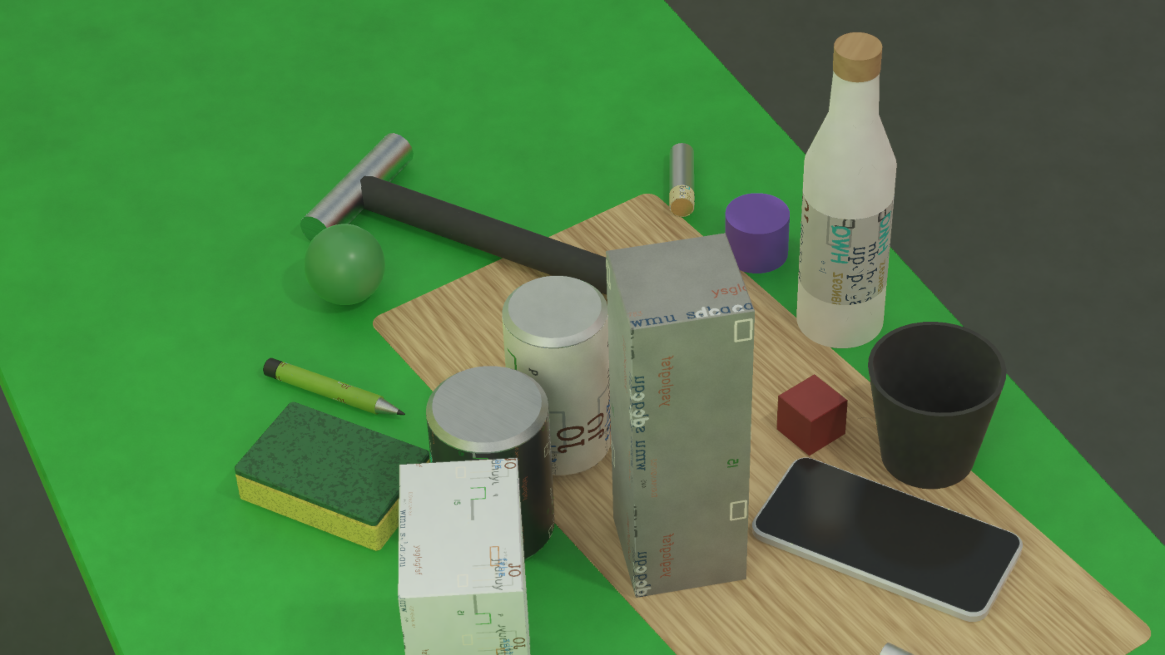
Checking: how far is the cylinder @ column 758, row 232 from the hammer @ column 443, row 218? Roughly is fine. Don't use digits. twenty-three centimetres
From the camera, how far is the hammer @ column 443, row 218? Roughly is fine. Don't use digits. one hundred sixty-two centimetres
Find the depth of the box @ column 680, row 411. Roughly is fine. Don't use digits. one hundred twenty-eight centimetres
Determine whether the cylinder @ column 758, row 232 is positioned at a distance of less than 300 centimetres from the camera. yes
At what distance from the camera does the surface at column 1118, row 155 appear? Roughly is fine. Don't use digits. two hundred seventy-six centimetres
What is the distance between the camera and the phone @ column 889, row 539? Roughly is fine. Don't use digits. one hundred forty centimetres
Please report the distance between the lens and the surface at column 578, row 273. Roughly is fine. Don't use digits. one hundred fifty-eight centimetres
